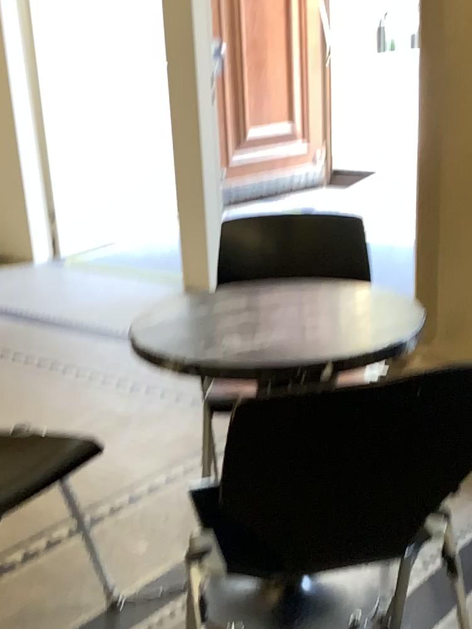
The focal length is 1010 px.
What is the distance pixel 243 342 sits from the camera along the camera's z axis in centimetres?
204

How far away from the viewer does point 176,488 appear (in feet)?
10.2

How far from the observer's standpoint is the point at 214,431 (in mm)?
2761

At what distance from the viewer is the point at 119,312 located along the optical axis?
4985 mm

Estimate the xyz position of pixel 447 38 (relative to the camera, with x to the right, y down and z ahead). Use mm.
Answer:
(638, -829, 3107)

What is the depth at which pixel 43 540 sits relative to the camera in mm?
2774

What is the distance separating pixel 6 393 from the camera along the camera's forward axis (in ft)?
13.1

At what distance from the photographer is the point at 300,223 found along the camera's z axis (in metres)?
2.78

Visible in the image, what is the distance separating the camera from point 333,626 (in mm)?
2272

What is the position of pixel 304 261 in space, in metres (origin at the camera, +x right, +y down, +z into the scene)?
(0.18, -0.14, 2.72)

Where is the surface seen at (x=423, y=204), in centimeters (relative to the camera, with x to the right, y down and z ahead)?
(62, -36, 336)

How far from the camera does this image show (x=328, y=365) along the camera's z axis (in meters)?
1.93
